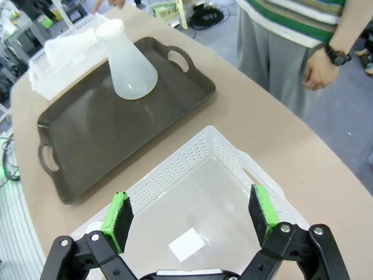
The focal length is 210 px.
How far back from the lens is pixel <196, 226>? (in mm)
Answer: ~331 millimetres
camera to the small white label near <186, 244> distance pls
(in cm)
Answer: ~32.1 centimetres
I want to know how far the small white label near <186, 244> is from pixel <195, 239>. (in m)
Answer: ~0.017 metres
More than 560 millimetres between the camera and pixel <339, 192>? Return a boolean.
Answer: false
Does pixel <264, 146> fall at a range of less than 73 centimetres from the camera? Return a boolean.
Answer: true
